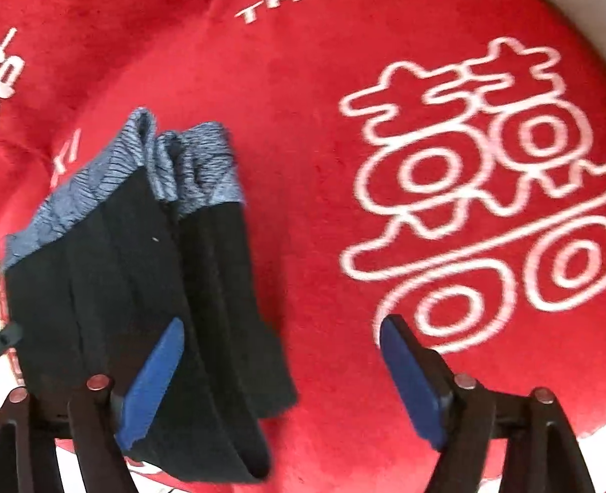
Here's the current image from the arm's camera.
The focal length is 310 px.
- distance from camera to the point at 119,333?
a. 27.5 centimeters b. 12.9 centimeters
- b. 12.9 centimeters
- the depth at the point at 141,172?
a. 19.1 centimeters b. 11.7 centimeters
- b. 11.7 centimeters
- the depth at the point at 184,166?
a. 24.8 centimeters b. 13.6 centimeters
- b. 13.6 centimeters
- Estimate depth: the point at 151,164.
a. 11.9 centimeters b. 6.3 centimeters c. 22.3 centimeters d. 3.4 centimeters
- a. 11.9 centimeters
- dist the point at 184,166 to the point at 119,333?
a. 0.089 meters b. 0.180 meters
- a. 0.089 meters
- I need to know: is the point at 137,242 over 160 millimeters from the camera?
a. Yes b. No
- b. No
